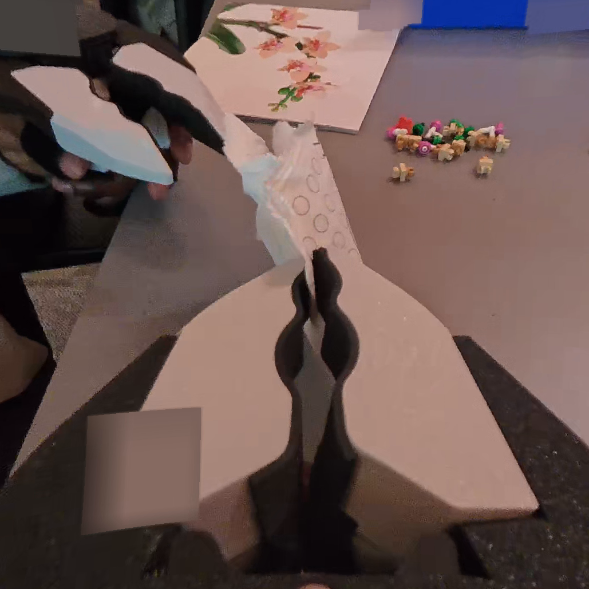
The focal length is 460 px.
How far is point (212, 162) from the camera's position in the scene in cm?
31.0

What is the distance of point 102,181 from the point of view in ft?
0.81

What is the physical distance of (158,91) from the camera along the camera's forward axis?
229mm

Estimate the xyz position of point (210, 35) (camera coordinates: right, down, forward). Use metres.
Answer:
(-0.076, -0.241, 0.434)

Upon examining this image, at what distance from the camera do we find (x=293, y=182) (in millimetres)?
135

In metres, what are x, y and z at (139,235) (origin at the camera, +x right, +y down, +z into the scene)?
(-0.088, -0.034, 0.270)

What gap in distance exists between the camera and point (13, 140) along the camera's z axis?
0.910 ft

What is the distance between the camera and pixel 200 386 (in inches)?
3.28

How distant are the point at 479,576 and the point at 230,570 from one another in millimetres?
31

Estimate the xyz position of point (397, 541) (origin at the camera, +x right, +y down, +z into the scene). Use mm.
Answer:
(16, 37, 69)

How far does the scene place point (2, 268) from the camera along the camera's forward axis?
0.36 m

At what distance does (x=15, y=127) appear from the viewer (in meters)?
0.27

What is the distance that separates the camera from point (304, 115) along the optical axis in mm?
335
